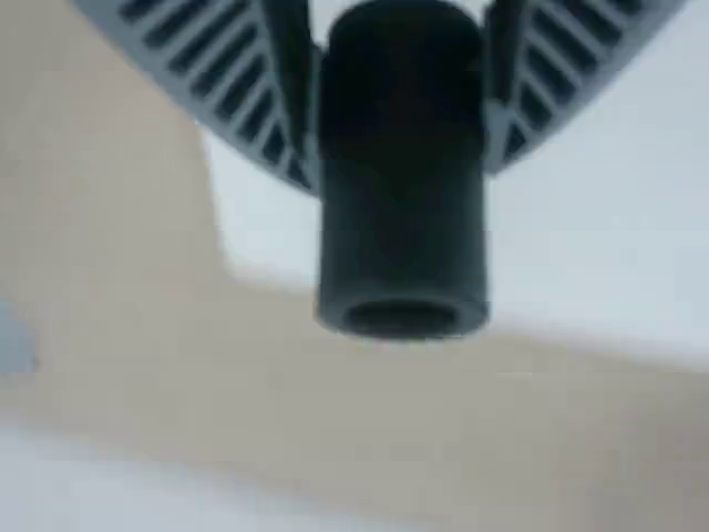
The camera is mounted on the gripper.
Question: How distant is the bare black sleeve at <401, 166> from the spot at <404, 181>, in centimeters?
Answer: approx. 0.3 cm

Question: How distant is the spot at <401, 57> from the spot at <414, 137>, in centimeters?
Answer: approx. 1.8 cm

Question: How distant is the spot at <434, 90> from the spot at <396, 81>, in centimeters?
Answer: approx. 0.9 cm

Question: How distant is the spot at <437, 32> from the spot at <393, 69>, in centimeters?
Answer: approx. 1.3 cm

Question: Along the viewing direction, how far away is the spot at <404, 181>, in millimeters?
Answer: approx. 103 mm

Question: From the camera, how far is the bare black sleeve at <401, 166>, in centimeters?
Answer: approx. 10.4 cm

